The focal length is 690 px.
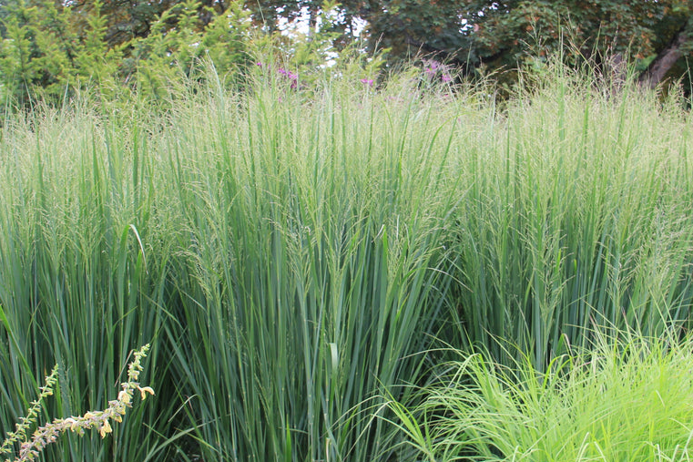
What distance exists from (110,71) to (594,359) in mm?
5279

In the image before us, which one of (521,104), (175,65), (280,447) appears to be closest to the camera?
(280,447)

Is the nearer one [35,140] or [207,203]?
[207,203]

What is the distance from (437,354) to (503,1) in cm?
1030

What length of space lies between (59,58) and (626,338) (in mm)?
6224

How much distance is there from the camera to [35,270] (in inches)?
87.8

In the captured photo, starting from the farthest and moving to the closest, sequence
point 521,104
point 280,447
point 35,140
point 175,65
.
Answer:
point 175,65, point 521,104, point 35,140, point 280,447

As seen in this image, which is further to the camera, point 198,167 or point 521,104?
point 521,104

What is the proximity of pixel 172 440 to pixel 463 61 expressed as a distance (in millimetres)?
10868

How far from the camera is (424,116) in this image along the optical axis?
2617 mm

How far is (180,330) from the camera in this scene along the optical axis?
2.38 meters

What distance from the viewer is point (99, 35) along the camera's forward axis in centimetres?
768

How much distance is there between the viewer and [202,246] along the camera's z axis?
2.06 metres

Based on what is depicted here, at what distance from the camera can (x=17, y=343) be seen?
7.06ft

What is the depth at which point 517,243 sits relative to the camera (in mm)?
2527

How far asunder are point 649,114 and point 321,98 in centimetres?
186

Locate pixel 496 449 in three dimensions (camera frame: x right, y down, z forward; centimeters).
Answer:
(51, 74, 227)

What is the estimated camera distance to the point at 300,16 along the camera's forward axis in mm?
10415

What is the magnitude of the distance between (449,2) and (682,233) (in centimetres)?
949

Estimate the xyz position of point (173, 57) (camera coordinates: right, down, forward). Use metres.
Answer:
(-1.59, -1.59, 6.52)

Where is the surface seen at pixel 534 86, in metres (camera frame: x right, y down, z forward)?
(1.07, -0.83, 3.91)

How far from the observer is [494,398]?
6.83 ft

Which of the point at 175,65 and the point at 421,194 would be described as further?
the point at 175,65
